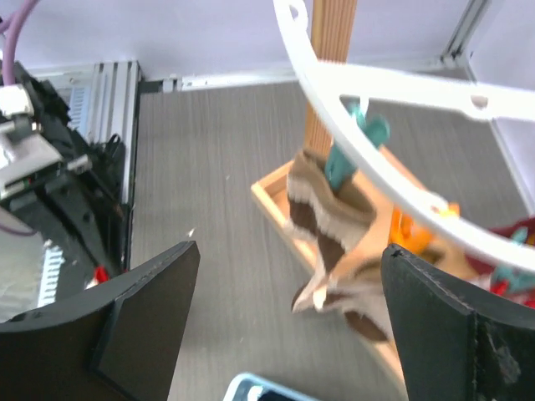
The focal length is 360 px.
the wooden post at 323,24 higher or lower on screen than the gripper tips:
higher
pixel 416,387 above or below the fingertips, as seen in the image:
below
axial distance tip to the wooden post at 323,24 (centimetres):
28.5
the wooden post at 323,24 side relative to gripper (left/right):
right
